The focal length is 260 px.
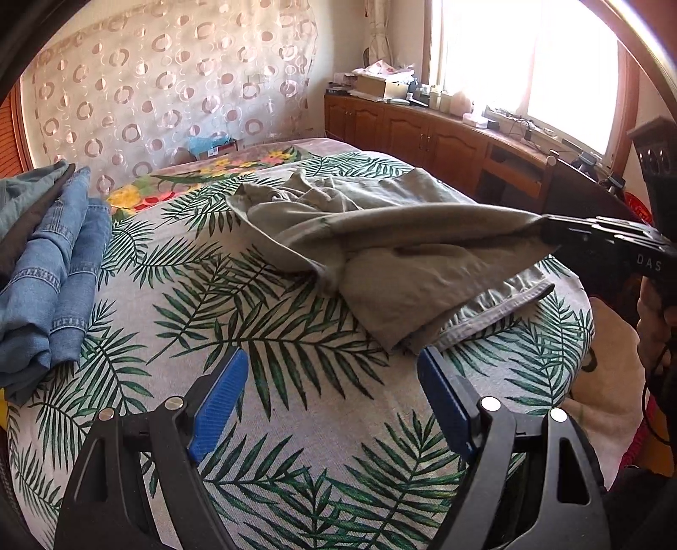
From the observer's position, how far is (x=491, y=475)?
0.136ft

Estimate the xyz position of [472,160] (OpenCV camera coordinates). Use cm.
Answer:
(72.1, -64.4, 109.9)

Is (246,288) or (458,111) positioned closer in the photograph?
(246,288)

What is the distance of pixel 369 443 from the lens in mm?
127

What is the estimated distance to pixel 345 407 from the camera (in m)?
0.143

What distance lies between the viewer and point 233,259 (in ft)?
0.764

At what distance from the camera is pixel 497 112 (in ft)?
3.606

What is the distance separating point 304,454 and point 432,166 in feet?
5.117

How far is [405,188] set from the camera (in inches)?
13.16

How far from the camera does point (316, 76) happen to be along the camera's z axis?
5.412 ft

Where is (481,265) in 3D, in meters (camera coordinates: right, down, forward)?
(0.100, -0.013, 0.156)

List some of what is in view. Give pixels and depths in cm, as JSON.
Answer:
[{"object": "grey-green pants", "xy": [381, 237], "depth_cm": 19.0}, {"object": "wooden cabinet", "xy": [423, 131], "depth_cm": 126.7}]

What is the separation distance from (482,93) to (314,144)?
114.3cm

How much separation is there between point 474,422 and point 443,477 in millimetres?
84

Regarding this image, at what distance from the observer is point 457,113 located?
1.229 m

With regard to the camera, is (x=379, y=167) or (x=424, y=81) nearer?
(x=379, y=167)

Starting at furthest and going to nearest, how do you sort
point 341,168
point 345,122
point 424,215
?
point 345,122, point 341,168, point 424,215

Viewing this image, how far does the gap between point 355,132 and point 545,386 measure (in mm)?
2038
